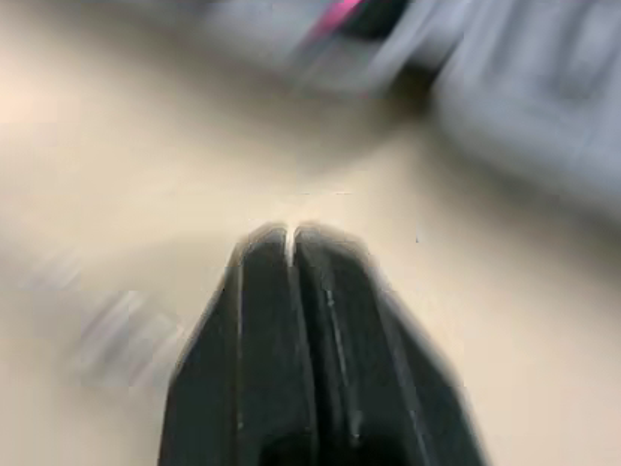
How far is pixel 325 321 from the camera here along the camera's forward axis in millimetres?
68

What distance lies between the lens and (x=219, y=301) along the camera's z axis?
7.3 centimetres

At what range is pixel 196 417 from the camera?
58mm

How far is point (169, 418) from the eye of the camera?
5.8 cm

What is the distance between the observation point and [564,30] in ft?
0.572
